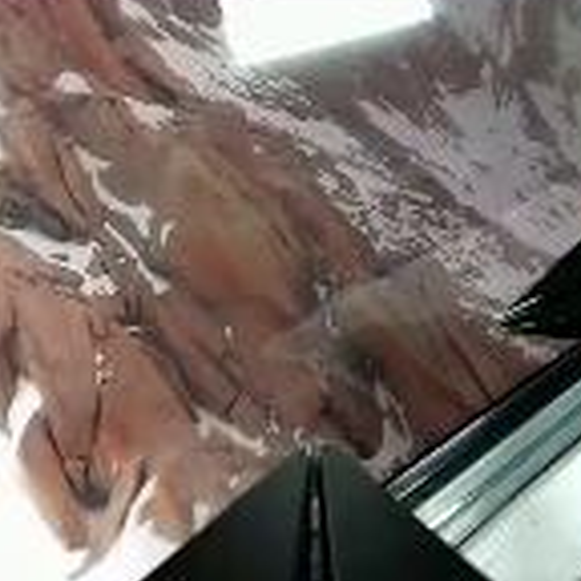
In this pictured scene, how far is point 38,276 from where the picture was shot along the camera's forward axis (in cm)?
46.2

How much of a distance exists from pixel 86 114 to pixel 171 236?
0.247ft

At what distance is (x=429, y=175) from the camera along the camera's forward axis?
666 millimetres

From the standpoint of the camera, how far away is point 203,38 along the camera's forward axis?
568 mm

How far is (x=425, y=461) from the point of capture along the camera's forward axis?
0.592 m

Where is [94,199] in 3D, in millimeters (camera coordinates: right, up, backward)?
(-99, 46, -494)

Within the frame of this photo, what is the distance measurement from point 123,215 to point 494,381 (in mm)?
289

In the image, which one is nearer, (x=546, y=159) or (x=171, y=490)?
(x=171, y=490)

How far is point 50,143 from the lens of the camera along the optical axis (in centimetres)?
48.7

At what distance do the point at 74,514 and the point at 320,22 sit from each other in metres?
0.358

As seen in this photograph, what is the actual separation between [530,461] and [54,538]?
353 mm

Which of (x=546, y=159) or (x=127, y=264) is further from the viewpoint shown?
(x=546, y=159)

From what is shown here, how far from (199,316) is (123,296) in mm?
46

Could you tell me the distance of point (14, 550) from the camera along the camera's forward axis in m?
0.419

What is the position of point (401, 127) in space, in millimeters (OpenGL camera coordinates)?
(75, 110, -660)

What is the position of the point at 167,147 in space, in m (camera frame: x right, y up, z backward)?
(-0.067, 0.078, -0.531)

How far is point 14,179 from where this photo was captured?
0.469m

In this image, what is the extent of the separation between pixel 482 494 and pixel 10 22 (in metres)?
0.394

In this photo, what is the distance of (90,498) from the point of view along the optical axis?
1.467ft

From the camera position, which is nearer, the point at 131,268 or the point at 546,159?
the point at 131,268

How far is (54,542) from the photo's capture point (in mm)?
430
